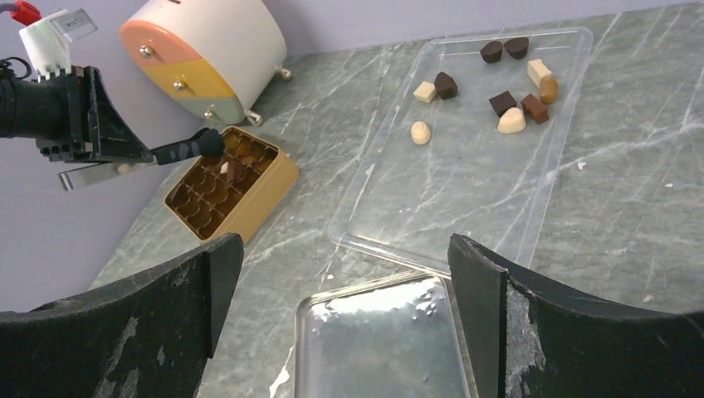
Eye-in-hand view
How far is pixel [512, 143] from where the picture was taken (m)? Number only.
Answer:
0.44
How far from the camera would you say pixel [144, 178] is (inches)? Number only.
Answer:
30
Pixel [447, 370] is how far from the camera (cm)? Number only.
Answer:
34
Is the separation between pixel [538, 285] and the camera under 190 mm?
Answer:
Yes.
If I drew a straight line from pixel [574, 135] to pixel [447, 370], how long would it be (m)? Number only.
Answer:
0.30
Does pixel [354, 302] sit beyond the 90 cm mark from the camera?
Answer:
No.
